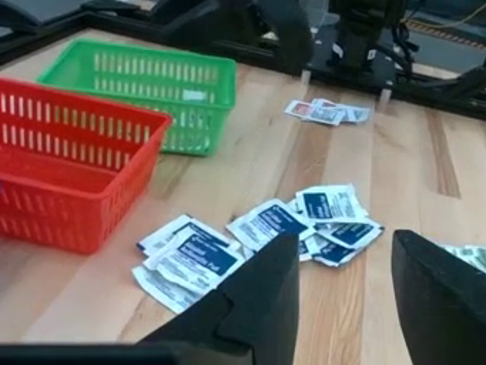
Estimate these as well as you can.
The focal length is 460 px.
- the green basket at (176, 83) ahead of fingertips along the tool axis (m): 0.375
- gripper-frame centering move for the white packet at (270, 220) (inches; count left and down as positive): (1.5, 3.7)
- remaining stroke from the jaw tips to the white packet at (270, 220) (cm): 21.6
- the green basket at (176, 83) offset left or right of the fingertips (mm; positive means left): 144
